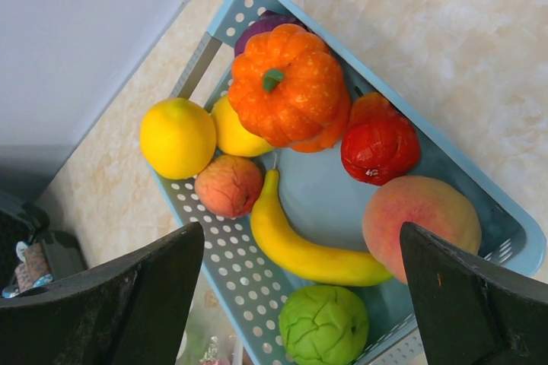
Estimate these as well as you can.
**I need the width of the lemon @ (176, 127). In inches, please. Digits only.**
2.7

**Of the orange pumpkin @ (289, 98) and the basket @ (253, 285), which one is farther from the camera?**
basket

